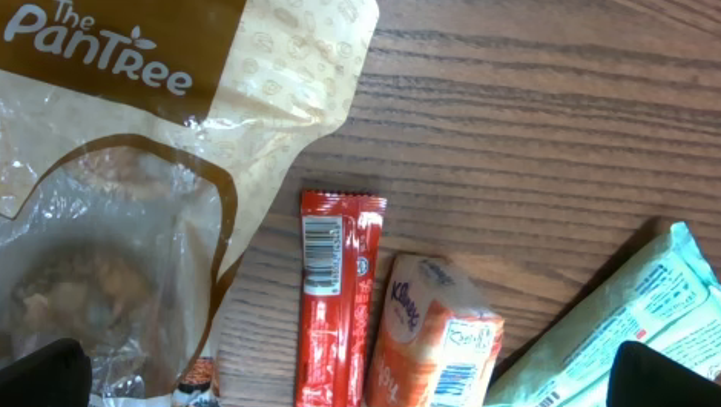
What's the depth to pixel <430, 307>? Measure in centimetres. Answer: 17.8 cm.
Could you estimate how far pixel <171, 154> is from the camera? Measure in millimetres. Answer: 153 mm.
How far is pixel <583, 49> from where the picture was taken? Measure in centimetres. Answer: 21.2 cm.
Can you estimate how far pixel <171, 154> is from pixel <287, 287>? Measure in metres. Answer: 0.080 m.
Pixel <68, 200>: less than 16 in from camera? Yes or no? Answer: Yes.
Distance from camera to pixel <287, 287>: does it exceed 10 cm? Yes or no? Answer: Yes.
